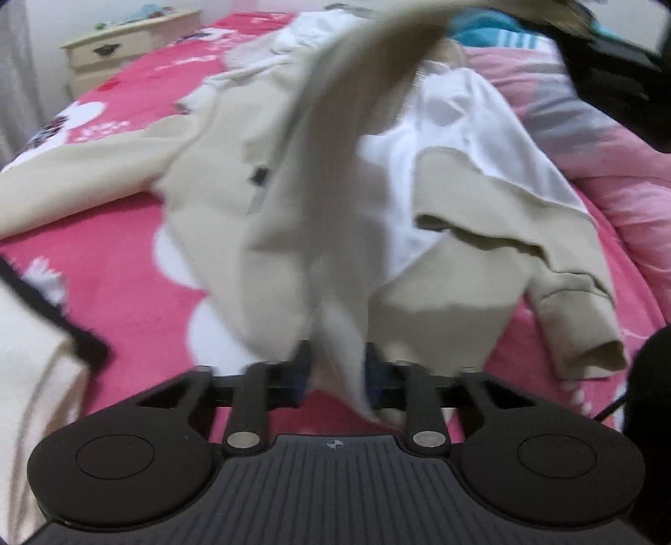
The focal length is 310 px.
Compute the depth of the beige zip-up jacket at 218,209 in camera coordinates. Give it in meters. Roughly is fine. 0.23 meters.
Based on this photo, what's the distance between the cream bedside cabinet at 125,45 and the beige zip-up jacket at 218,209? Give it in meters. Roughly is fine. 1.16 meters.
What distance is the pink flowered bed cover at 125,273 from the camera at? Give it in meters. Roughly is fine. 0.20 meters.
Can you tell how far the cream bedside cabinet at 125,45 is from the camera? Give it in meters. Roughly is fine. 0.72 meters.
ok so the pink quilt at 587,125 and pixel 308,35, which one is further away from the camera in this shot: Pixel 308,35.
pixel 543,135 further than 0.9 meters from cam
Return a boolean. False
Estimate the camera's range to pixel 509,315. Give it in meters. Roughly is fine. 0.22 meters.
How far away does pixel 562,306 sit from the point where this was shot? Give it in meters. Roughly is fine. 0.22 meters.
